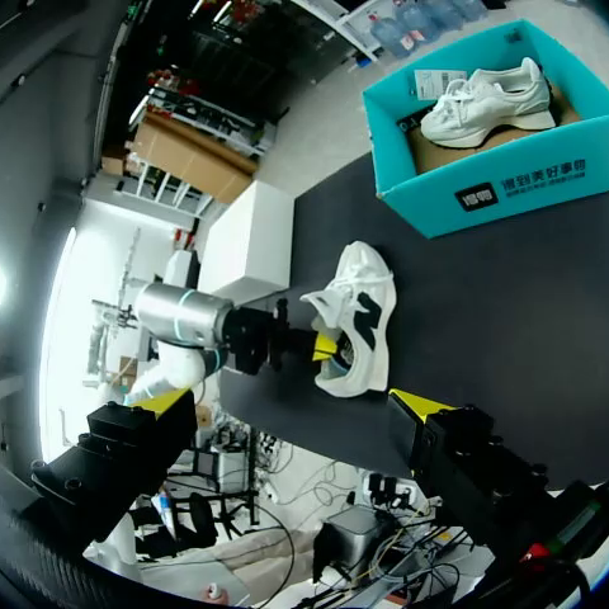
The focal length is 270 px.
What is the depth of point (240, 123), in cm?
299.7
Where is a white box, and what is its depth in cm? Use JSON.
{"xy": [246, 256], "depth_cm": 65.9}
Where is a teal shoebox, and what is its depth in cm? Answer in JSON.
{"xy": [438, 197], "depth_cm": 30.8}
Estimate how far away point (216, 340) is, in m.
0.444
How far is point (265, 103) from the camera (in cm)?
375.8
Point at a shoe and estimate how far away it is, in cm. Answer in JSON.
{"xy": [357, 303], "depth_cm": 42.8}
